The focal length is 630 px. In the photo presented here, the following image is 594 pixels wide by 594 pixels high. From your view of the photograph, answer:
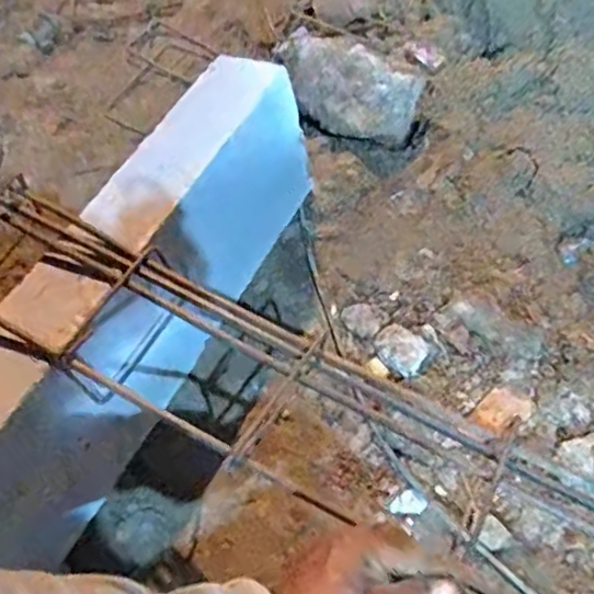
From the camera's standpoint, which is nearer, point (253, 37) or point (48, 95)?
point (48, 95)

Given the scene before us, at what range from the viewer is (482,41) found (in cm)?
96.2

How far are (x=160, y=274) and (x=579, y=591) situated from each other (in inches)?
20.56

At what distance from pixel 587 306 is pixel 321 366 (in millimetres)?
431

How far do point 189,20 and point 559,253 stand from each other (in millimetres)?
754

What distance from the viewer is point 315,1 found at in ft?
3.566

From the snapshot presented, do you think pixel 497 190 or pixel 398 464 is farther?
pixel 497 190

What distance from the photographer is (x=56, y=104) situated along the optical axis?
1.011m

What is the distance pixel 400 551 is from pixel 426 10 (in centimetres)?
91.7

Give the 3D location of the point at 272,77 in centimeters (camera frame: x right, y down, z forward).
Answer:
(-2.9, -25.7, 73.3)

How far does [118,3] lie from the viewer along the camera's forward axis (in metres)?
1.178

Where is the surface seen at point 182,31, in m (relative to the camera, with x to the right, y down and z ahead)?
(-0.202, -0.469, 1.107)

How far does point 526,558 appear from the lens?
652mm

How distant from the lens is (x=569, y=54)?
34.19 inches

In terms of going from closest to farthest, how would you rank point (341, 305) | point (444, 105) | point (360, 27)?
point (341, 305) < point (444, 105) < point (360, 27)

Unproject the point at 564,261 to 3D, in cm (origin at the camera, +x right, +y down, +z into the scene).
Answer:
(35.1, -4.7, 82.1)

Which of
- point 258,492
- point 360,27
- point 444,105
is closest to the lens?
point 258,492

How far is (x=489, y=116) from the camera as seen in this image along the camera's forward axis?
93.0cm

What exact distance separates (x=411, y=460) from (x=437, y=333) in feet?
0.536

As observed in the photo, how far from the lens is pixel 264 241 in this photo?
81.2 cm

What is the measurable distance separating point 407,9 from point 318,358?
77.3 cm

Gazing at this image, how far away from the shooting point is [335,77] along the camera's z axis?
0.949 m

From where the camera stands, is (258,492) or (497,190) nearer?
(258,492)
